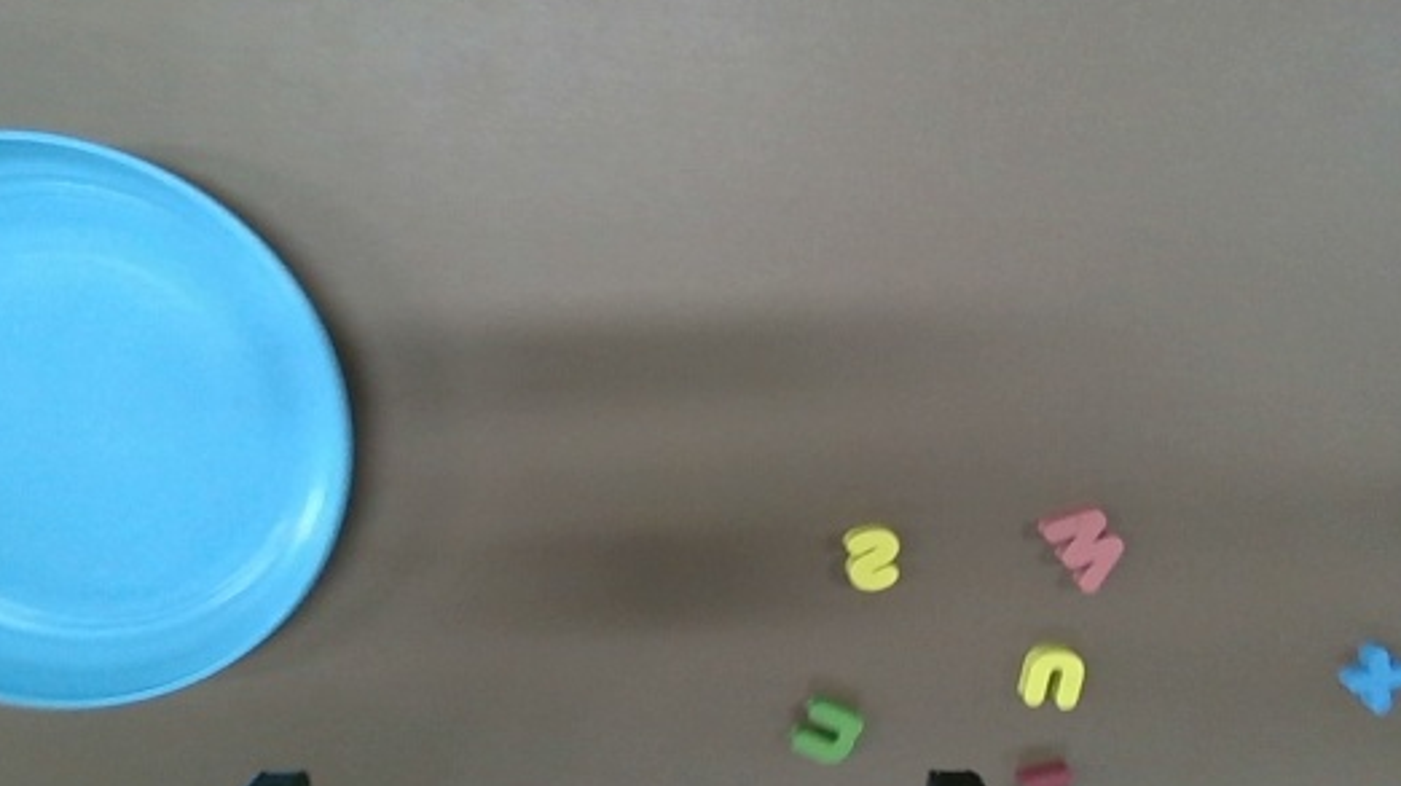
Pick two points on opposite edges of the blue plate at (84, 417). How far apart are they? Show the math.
True size ≈ 19.4 cm
Edge pixels: (85, 143), (85, 704)
Size in pixels = 704 − 143 = 561 px
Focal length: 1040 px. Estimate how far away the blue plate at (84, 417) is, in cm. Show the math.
Depth = focal length × true size ÷ size in pixels = 1040 × 19.4 ÷ 561 = 36.0 cm
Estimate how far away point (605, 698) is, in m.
0.410
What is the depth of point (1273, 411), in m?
0.412
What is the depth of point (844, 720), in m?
0.417
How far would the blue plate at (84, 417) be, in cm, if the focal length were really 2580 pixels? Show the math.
Depth = focal length × true size ÷ size in pixels = 2580 × 19.4 ÷ 561 = 89.2 cm
